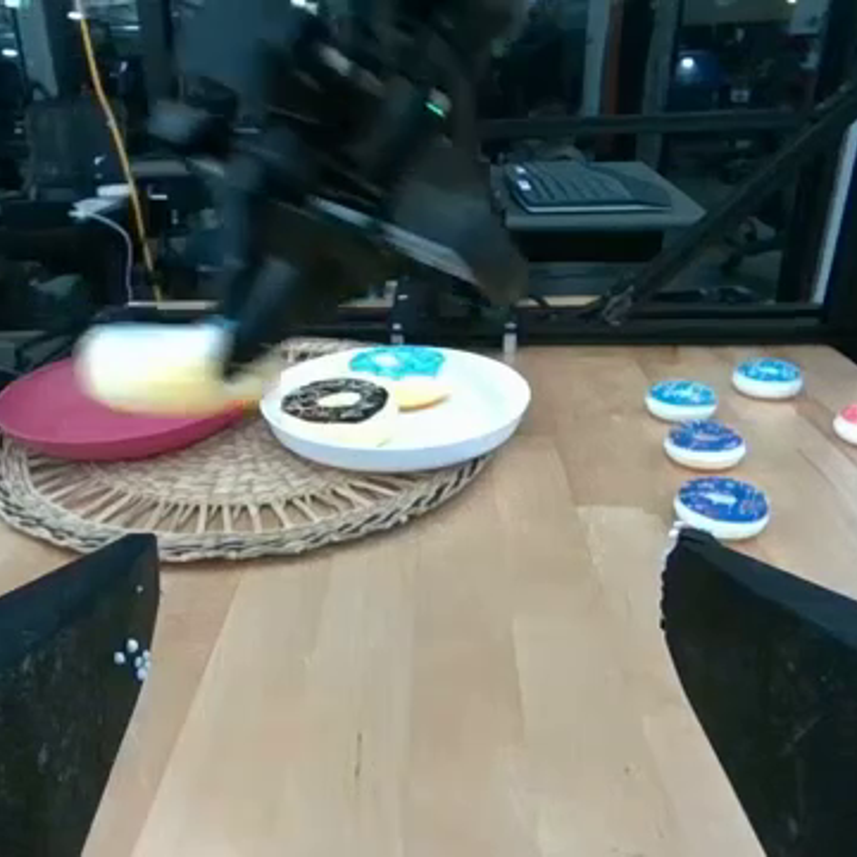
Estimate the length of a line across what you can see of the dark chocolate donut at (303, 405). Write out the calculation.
True size ≈ 7.4 cm
Edges: (282, 401), (386, 401)
Size in pixels = 386 - 282 = 104 px
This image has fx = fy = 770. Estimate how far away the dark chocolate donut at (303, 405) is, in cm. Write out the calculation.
Depth = focal length · true size / size in pixels = 770 · 7.4 / 104 = 54.8 cm
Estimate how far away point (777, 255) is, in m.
0.796
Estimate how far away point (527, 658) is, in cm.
34.5
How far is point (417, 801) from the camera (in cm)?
27.9
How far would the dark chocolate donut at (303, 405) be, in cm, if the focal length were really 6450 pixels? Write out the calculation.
Depth = focal length · true size / size in pixels = 6450 · 7.4 / 104 = 458.9 cm
